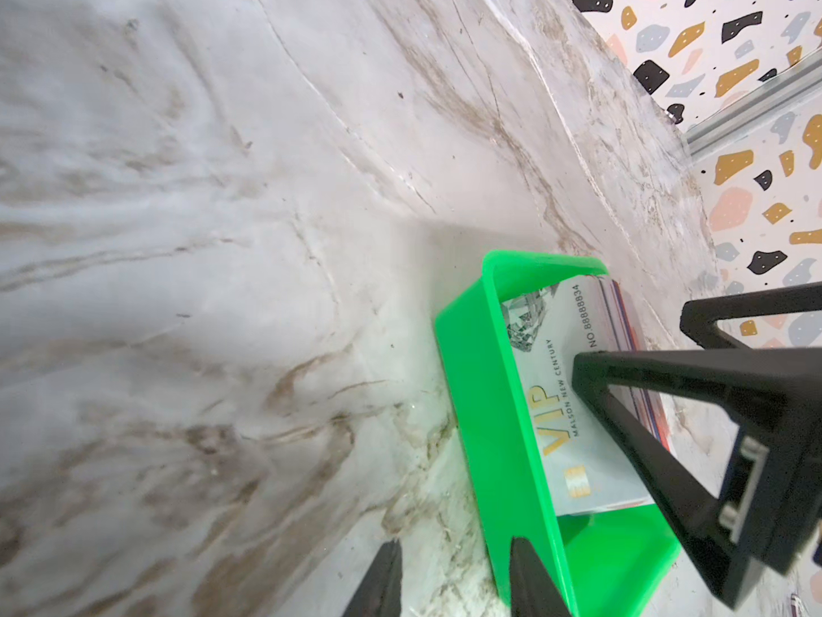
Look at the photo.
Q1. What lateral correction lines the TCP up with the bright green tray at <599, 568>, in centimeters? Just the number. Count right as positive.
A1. +6.1

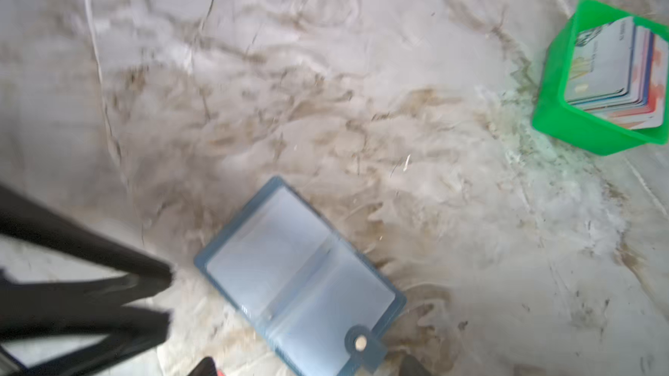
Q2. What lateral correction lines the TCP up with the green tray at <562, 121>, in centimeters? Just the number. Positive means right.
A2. +23.8

